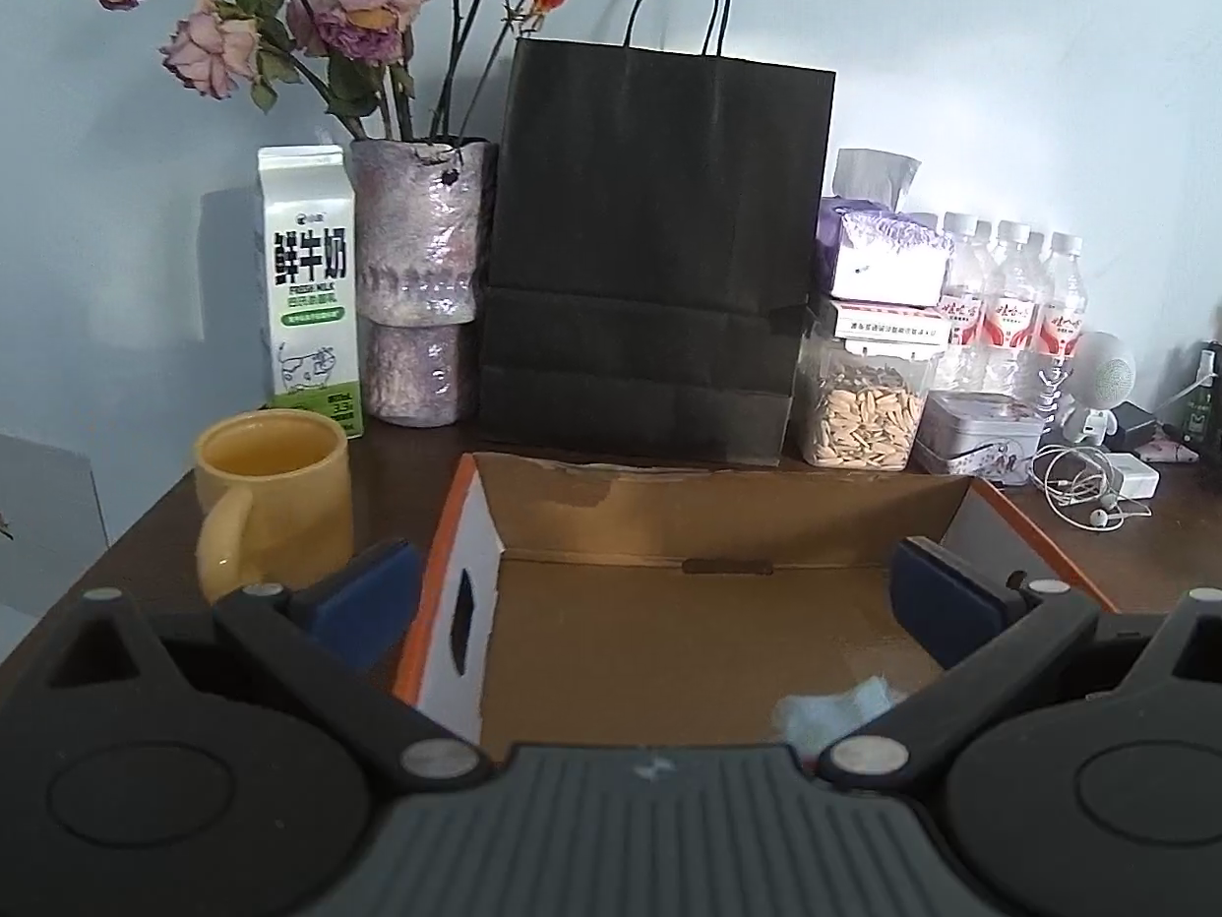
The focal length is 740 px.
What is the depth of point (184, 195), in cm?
64.6
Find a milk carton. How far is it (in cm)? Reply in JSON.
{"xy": [308, 202], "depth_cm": 49.1}
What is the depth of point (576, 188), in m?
0.56
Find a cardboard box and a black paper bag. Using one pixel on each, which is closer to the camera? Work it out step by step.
Cardboard box: at (603, 606), depth ~ 40.3 cm
Black paper bag: at (658, 184), depth ~ 55.8 cm
Depths: 40.3 < 55.8
Closer: cardboard box
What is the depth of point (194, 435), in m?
0.72
